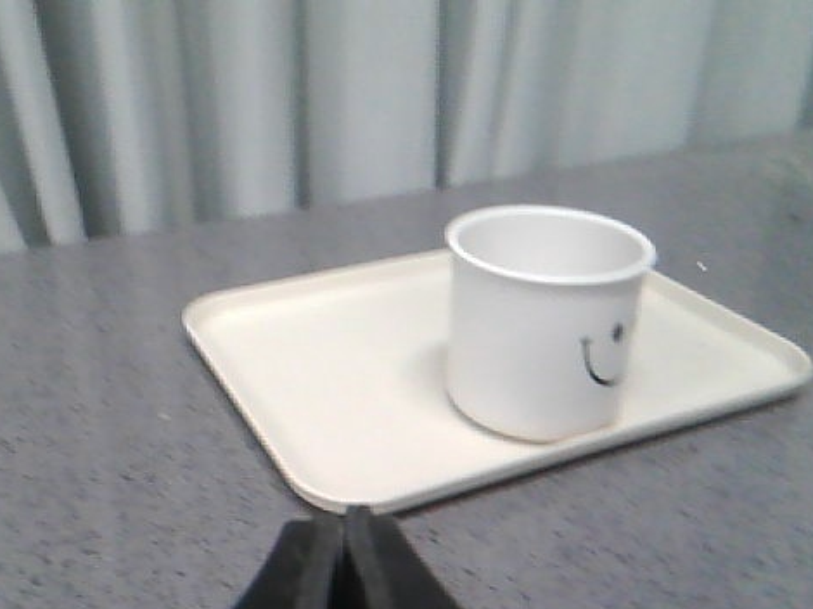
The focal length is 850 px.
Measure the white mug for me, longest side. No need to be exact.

12 centimetres

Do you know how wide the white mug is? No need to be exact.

8 centimetres

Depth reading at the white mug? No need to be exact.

38 centimetres

